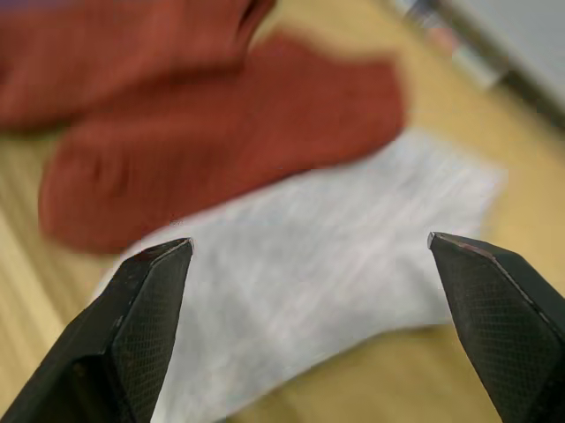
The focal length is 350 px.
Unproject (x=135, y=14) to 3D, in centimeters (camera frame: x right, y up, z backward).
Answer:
(-8.6, 11.4, -19.8)

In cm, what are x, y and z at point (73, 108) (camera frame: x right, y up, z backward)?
(-10.6, 5.1, -17.3)

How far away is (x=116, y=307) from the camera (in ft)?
0.210

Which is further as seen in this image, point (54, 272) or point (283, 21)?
point (283, 21)

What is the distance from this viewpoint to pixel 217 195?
6.47 inches

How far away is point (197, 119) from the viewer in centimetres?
18.1

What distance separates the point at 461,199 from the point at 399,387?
96 millimetres

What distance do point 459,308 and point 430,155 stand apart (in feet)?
0.380

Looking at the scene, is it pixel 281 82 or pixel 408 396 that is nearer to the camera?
pixel 408 396

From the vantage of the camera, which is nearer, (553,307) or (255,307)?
(553,307)

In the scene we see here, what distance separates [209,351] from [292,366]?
33 millimetres

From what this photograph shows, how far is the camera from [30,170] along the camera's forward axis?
0.170 meters

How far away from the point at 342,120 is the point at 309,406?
5.54 inches

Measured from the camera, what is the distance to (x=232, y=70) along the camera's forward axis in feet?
0.629

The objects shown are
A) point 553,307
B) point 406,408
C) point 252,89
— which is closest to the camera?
point 553,307

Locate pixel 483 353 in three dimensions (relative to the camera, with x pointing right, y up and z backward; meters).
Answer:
(0.046, -0.033, -0.078)

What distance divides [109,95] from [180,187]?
66 mm

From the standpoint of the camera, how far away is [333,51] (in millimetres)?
206

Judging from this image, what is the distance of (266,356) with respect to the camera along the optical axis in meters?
0.134

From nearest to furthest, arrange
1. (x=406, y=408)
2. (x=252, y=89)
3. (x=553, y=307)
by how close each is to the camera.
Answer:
(x=553, y=307) → (x=406, y=408) → (x=252, y=89)

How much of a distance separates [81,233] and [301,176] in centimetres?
10.7

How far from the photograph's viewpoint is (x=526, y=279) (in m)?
0.069

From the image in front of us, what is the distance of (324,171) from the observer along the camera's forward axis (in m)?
0.178
